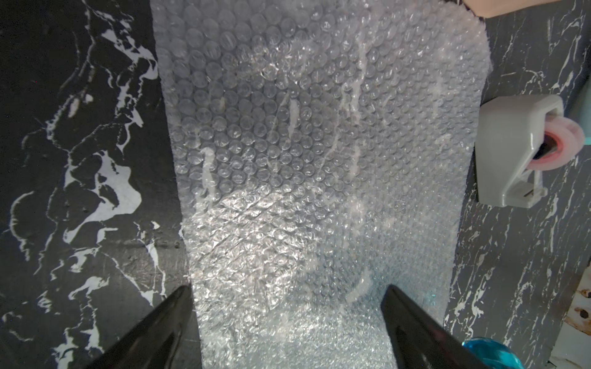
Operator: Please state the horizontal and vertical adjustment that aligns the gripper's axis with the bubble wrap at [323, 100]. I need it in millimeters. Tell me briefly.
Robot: Move the gripper 28 millimeters right and 67 millimeters up.
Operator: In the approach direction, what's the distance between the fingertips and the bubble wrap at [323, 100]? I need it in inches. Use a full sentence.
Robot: The approach depth from the fingertips to the bubble wrap at [323, 100] is about 4.4 inches.
